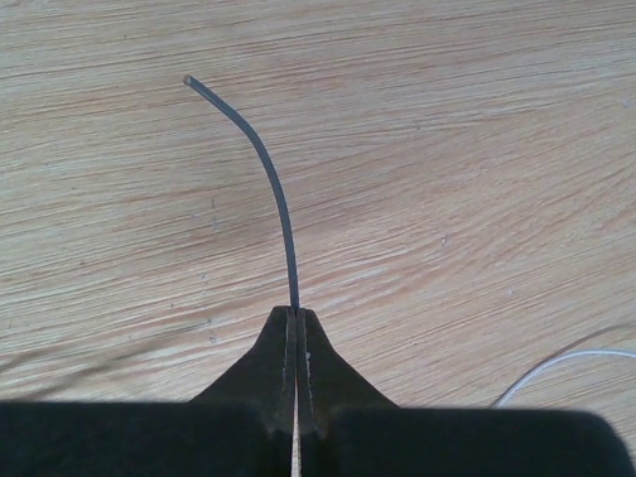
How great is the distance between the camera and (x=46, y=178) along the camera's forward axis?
0.151 m

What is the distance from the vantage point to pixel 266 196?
0.171 meters

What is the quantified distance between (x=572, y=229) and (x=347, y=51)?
0.122 meters

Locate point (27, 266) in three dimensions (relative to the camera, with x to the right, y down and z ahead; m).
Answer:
(-0.094, 0.009, 0.154)

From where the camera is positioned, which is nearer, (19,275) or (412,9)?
(19,275)

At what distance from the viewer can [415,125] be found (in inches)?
7.17

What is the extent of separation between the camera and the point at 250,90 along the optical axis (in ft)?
0.535

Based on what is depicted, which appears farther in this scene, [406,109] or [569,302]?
[569,302]

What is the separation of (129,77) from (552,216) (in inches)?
6.67

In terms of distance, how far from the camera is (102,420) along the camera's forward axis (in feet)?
0.104

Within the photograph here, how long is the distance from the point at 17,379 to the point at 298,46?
5.71 inches

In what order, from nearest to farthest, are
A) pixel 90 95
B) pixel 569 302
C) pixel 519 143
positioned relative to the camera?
pixel 90 95, pixel 519 143, pixel 569 302

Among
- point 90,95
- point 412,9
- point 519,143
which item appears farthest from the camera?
point 519,143

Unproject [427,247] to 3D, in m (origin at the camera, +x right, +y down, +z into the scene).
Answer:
(0.041, 0.003, 0.193)

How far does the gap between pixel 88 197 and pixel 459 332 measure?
15.0 centimetres

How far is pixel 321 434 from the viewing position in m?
0.040

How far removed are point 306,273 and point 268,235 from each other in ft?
0.066

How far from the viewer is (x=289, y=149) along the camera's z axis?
17.0 centimetres

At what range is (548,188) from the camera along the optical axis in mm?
204

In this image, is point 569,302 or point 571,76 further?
point 569,302

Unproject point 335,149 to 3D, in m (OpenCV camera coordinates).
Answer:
(0.005, -0.031, 0.175)

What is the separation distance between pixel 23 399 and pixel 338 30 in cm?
16.3

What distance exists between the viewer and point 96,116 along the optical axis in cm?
15.1
